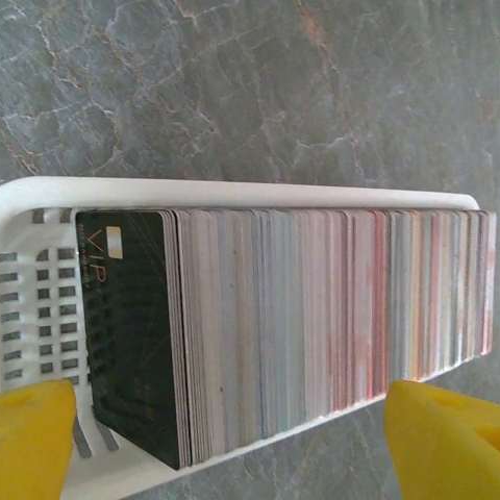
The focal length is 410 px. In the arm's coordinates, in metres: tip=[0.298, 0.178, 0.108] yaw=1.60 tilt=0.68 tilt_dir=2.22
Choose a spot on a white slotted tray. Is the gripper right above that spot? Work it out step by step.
White slotted tray: pixel (11, 304)
Where the gripper would land: (161, 352)
Offset right in the image ≈ -0.036 m
Offset up in the image ≈ 0.009 m
Image right, in the arm's axes = (cos(yaw), sin(yaw)) = (cos(1.60), sin(1.60)) = (-0.029, 1.000)
Image up, in the arm's axes = (-sin(yaw), cos(yaw)) = (-1.000, -0.029)
Move = offset right × image right + offset up × image up = -0.036 × (-0.029, 1.000) + 0.009 × (-1.000, -0.029) = (-0.008, -0.036) m
Goal = tip + move = (0.298, 0.178) + (-0.008, -0.036) = (0.290, 0.142) m
Length of the move = √((-0.008)² + (-0.036)²) = 0.037 m
Lined up (within 0.02 m)? 0.037 ≥ 0.02, so no
